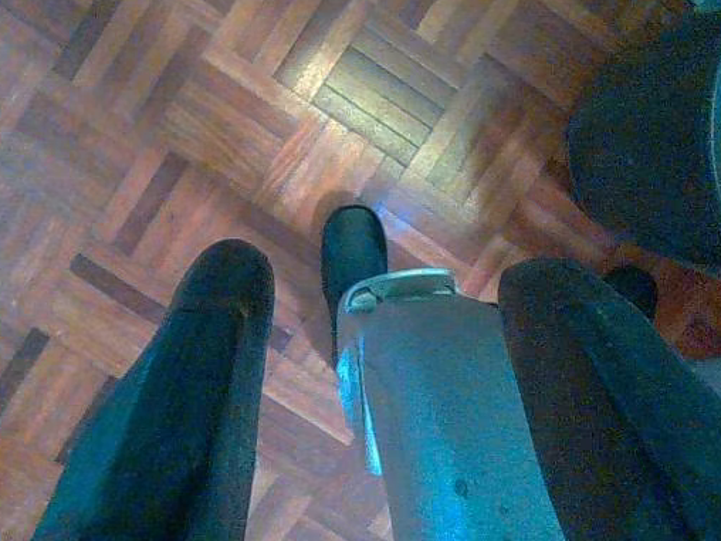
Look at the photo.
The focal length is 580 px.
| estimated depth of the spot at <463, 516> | 0.13 m |
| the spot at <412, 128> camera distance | 0.63 m |
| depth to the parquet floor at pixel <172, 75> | 0.61 m |
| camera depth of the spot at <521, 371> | 0.10 m |
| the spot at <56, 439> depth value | 0.67 m |
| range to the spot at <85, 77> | 0.60 m |
